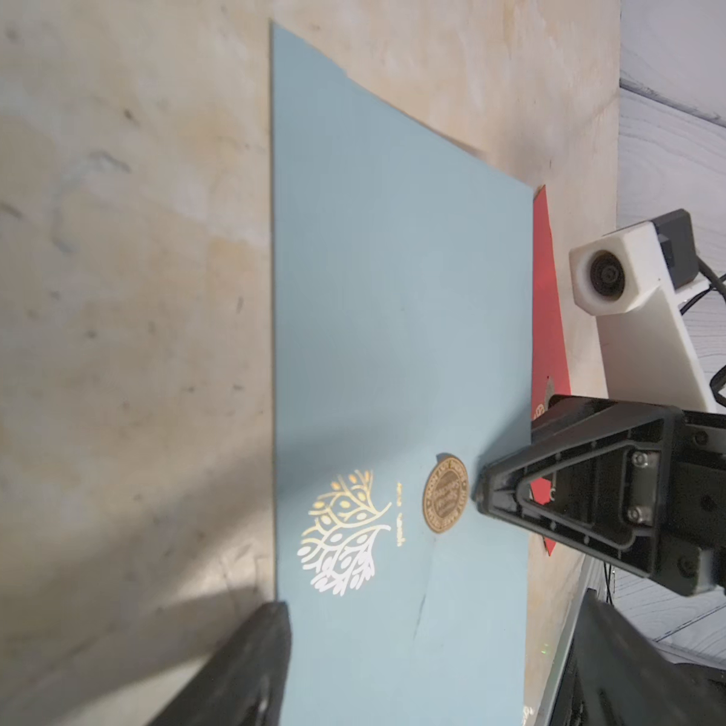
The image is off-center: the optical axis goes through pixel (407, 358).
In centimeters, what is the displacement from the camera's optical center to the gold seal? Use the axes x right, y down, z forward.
[0.7, 3.7, 13.6]
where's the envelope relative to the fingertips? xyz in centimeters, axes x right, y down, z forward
[-0.8, -6.9, 2.1]
